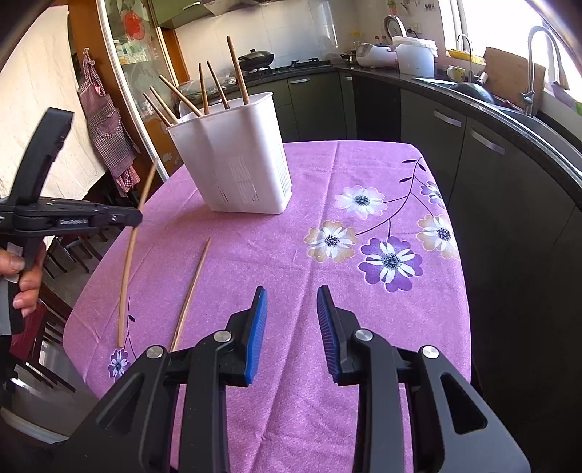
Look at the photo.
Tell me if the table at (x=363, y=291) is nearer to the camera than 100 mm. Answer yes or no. no
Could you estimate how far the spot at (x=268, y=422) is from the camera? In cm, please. 13.8 cm
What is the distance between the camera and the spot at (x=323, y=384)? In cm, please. 15.5 cm
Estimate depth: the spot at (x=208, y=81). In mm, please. 1356 mm
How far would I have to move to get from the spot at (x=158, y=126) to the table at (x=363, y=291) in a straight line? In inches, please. 61.5 in
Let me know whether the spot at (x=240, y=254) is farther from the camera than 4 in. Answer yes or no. yes
